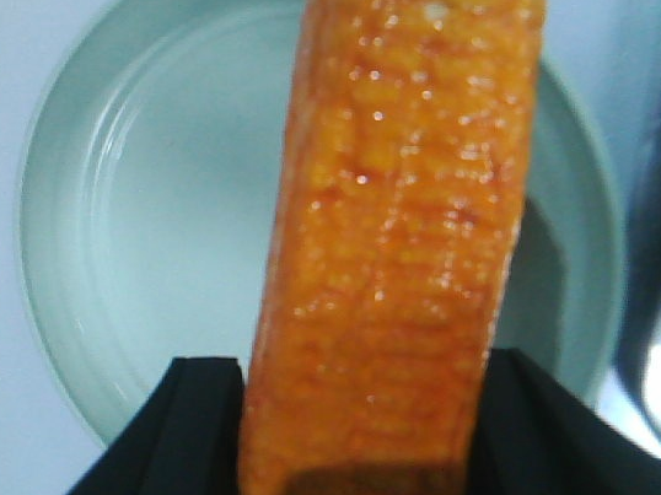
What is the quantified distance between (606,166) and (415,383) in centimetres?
10.3

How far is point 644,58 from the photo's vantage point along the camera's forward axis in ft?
0.592

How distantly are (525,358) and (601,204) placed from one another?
73 mm

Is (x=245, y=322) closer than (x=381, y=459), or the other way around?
(x=381, y=459)

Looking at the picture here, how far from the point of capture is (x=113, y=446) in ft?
0.281

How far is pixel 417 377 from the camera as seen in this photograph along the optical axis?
8.5 cm

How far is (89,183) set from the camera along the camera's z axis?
0.725 ft

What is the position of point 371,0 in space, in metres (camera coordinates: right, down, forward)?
(0.005, -0.033, 0.080)

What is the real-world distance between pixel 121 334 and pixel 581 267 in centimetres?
15.9

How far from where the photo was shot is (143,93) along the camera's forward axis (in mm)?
212

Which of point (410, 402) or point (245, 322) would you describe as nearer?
point (410, 402)

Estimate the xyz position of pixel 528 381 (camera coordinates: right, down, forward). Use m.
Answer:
(0.032, 0.022, 0.099)

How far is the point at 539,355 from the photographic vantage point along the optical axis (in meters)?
0.183

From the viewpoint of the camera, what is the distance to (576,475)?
81mm

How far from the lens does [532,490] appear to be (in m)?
0.082

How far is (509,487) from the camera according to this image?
0.082 metres

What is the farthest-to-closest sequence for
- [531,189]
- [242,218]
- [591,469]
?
[242,218] → [531,189] → [591,469]

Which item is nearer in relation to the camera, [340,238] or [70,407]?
[340,238]

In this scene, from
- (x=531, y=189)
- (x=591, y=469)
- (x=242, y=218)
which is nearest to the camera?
(x=591, y=469)

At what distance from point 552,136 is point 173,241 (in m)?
0.132

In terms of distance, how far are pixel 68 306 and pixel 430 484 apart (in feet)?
0.568

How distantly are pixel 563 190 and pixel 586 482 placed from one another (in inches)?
4.30

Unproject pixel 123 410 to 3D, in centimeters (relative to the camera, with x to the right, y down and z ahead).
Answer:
(-7.4, 5.9, 22.0)
